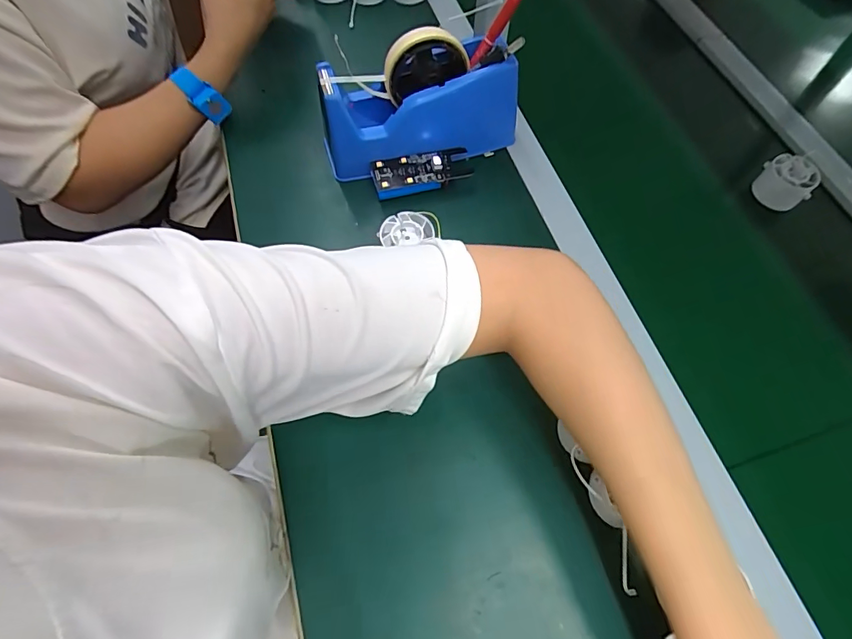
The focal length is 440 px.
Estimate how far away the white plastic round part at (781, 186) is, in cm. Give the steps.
Endpoints: (803, 156), (768, 209)
Actual size ≈ 6.9 cm
Apparent size = √((803 − 768)² + (209 − 156)²) = 64 px
Depth = focal length × actual size / apparent size = 440 × 6.9 / 64 = 47.4 cm
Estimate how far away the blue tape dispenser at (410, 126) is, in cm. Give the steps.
Endpoints: (323, 119), (516, 114)
Actual size ≈ 19.0 cm
Apparent size = √((516 − 323)² + (119 − 114)²) = 193 px
Depth = focal length × actual size / apparent size = 440 × 19.0 / 193 = 43.3 cm
